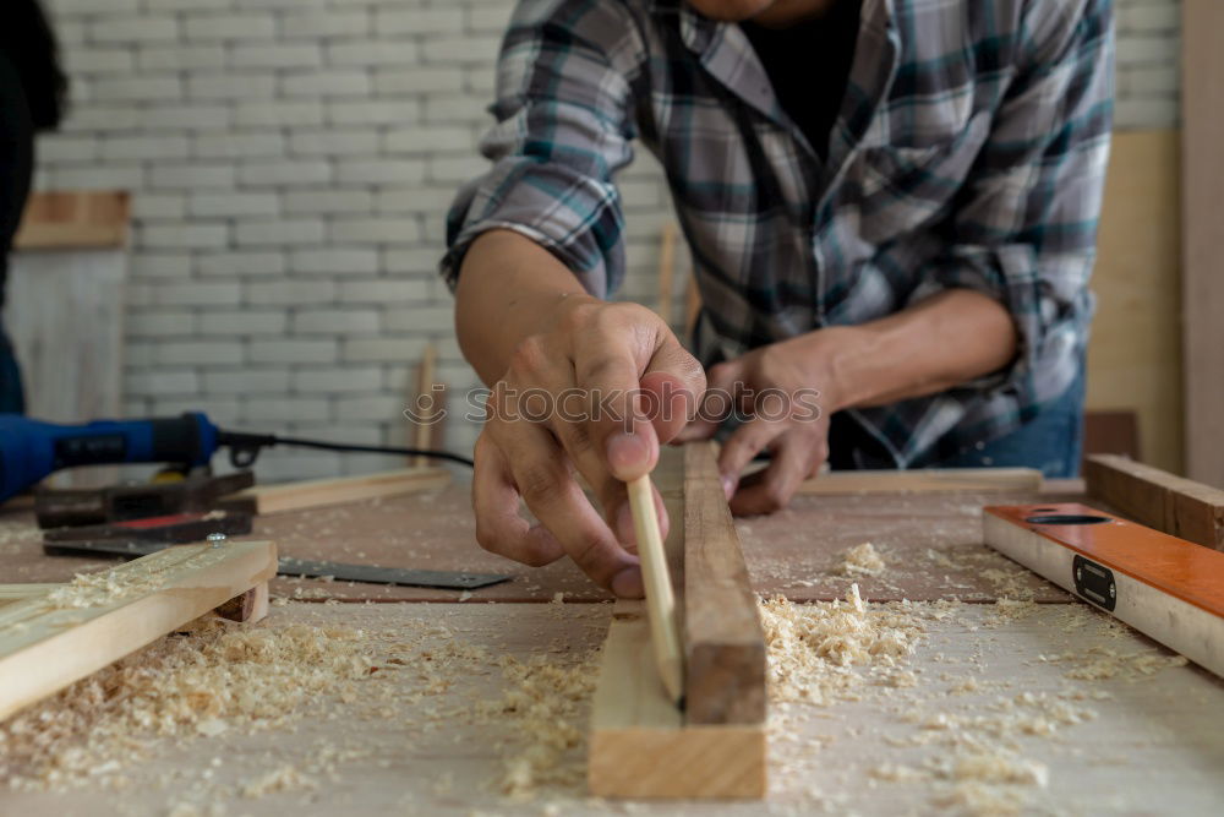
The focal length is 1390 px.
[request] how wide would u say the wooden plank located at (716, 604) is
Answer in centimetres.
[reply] 2.5 centimetres
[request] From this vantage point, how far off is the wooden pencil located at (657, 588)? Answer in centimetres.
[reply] 51.5 centimetres
